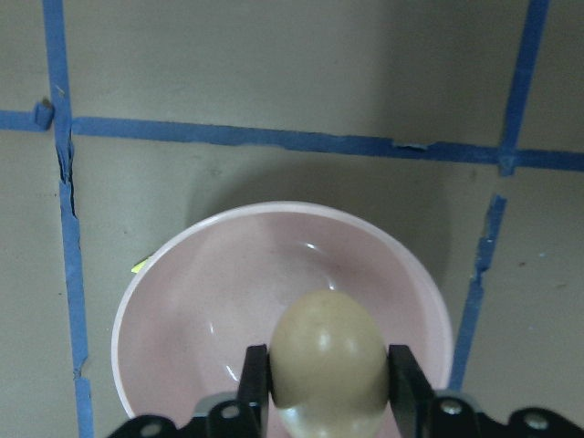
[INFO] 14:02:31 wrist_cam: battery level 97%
<question>distance the tan egg at (328, 361) and point (555, 367)</question>
<answer>23.2 cm.</answer>
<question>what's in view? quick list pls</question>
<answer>egg, pink bowl, blue tape, gripper jaws</answer>
<question>What's the camera depth reading for point (54, 218)?</question>
<answer>26.0 cm.</answer>
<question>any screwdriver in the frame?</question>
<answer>No, there's no screwdriver in view.</answer>
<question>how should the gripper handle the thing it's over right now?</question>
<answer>gently, low grip force, no squeezing</answer>
<question>Find the depth of the tan egg at (328, 361).</question>
<answer>13.3 cm.</answer>
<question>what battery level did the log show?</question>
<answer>97%</answer>
